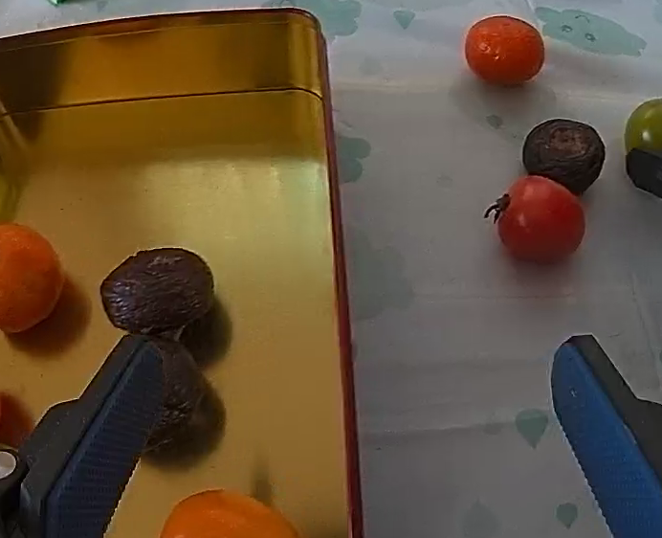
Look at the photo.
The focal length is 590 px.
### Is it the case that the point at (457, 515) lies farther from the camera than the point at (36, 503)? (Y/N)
Y

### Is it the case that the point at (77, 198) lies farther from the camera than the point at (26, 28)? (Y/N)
N

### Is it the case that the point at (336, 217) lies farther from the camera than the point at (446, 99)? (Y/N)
N

